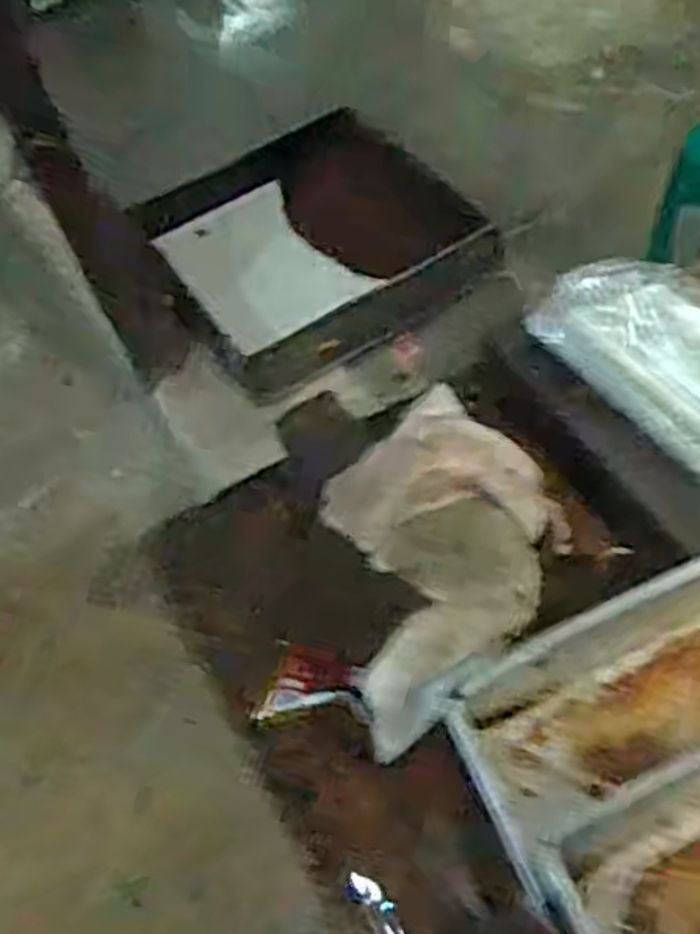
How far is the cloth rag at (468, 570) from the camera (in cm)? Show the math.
Edges: (362, 704), (559, 507)
True size: about 19.0 cm
Size in pixels = sqrt((559 - 362)^2 + (704 - 507)^2) = 279 px
Focal length: about 1010 px
Depth = focal length * true size / size in pixels = 1010 * 19.0 / 279 = 68.8 cm
